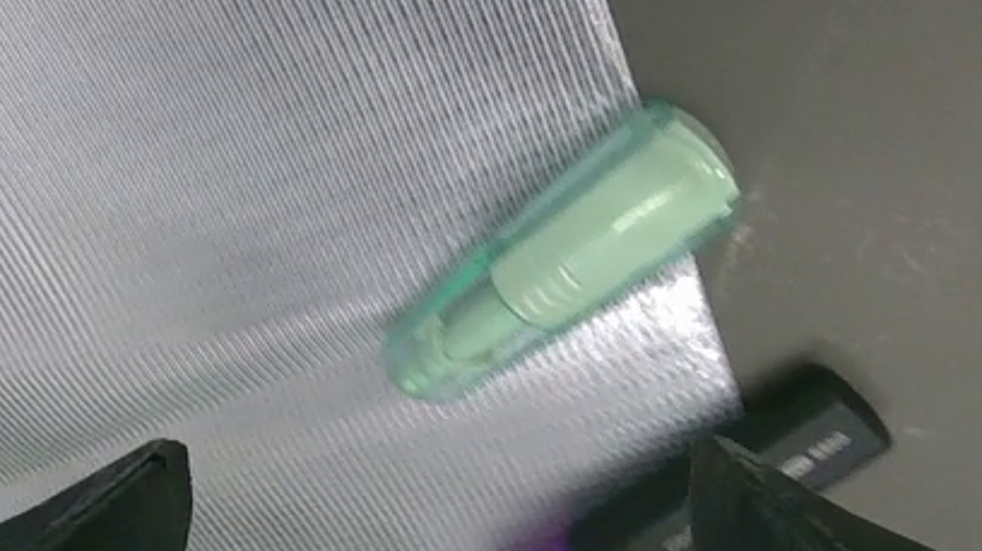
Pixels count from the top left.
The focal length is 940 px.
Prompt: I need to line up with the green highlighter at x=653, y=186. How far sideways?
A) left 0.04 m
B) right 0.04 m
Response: B) right 0.04 m

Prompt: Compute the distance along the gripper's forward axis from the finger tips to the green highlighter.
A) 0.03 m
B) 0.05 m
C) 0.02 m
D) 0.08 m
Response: B) 0.05 m

